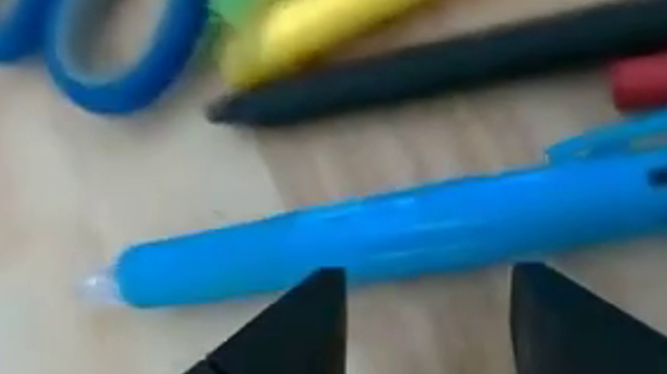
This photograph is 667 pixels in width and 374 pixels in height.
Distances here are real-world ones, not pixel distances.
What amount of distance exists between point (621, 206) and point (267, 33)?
7.2 centimetres

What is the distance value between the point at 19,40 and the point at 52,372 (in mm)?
75

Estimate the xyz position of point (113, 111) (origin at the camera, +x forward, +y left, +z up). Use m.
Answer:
(0.157, 0.045, 0.016)

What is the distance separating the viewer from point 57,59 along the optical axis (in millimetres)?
164

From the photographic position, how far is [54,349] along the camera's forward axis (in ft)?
0.546

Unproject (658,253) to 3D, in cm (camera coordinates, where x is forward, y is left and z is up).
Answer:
(11.4, -5.0, -1.0)

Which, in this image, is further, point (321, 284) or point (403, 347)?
point (403, 347)

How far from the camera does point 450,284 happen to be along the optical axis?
12.9 centimetres

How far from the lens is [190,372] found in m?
0.073

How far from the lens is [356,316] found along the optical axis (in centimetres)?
13.5

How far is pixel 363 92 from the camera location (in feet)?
0.444

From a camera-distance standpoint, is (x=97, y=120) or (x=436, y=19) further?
(x=97, y=120)

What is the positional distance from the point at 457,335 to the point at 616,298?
27 mm

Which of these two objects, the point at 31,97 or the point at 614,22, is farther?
the point at 31,97

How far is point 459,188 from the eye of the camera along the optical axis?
0.120m

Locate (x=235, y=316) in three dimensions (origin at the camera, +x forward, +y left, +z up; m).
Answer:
(0.147, 0.019, -0.025)

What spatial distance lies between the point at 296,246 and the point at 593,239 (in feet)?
0.160

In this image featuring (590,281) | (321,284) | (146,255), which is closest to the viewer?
(321,284)

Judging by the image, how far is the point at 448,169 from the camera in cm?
13.2

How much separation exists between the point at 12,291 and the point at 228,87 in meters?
0.070

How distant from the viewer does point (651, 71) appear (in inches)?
4.46

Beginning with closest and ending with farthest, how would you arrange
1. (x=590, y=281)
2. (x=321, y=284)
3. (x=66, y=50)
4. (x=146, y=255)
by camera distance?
(x=321, y=284)
(x=590, y=281)
(x=146, y=255)
(x=66, y=50)

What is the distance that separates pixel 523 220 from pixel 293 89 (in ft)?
0.166
